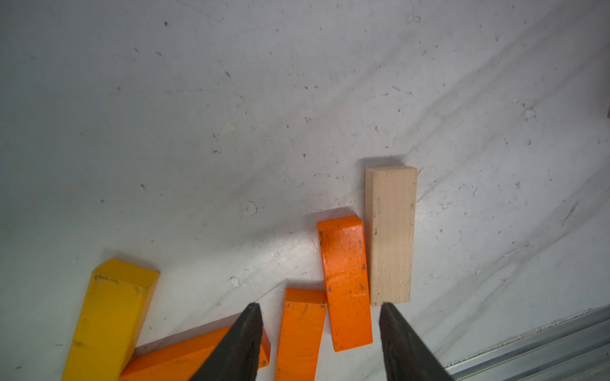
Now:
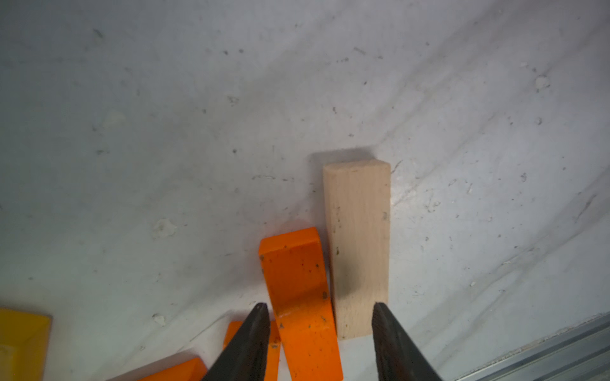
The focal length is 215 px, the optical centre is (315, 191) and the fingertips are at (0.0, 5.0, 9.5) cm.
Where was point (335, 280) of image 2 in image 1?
[372, 255]
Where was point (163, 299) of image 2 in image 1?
[239, 265]
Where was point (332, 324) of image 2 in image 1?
[367, 291]
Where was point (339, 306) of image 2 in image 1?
[373, 277]
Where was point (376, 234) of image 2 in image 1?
[405, 220]
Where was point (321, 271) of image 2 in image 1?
[362, 248]
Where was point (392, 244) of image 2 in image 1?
[415, 232]
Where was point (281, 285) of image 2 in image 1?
[332, 257]
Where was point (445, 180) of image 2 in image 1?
[456, 184]
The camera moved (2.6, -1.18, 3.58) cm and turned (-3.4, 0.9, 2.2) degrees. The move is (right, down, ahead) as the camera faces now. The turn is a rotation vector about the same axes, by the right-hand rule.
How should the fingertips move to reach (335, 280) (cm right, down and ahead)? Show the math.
In image 1: (372, 255)
Lens distortion: small
With the camera's turn undone = (372, 255) rotated by (3.4, -0.9, -2.2) degrees = (370, 239)
Shift in y = 239 - 280 = -41 px
Pixels from centre = 239 - 191 = 48 px
Depth = (focal length × move down - pixels from centre × move ahead) / shift = (215 × (-1.18) - 48 × 3.58) / (-41) = (-253.7 - 171.84) / (-41) = -425.54 / (-41) = 10.4 cm
Right of the camera ≈ 1.0 cm
Down from the camera ≈ 4.0 cm
Offset = (right, down, depth) - fingertips = (1.0, 4.0, 10.4) - (0.0, 5.0, 9.5) = (1.0, -1.0, 0.9) cm
Between the fingers? maybe
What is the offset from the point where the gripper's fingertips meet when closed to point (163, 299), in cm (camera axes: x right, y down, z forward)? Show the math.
In image 1: (239, 265)
Lens distortion: small
With the camera's turn undone = (239, 265) rotated by (3.4, -0.9, -2.2) degrees = (239, 254)
Shift in x = 239 - 163 = 76 px
Pixels from centre = 239 - 315 = -76 px
Depth = (focal length × move right - pixels from centre × move ahead) / shift = (215 × 2.6 - (-76) × 3.58) / 76 = (559 - (-272.08)) / 76 = 831.08 / 76 = 10.9 cm
Right of the camera ≈ -7.8 cm
Down from the camera ≈ 5.2 cm
Offset = (right, down, depth) - fingertips = (-7.8, 5.2, 10.9) - (0.0, 5.0, 9.5) = (-7.8, 0.2, 1.4) cm
Between the fingers? no
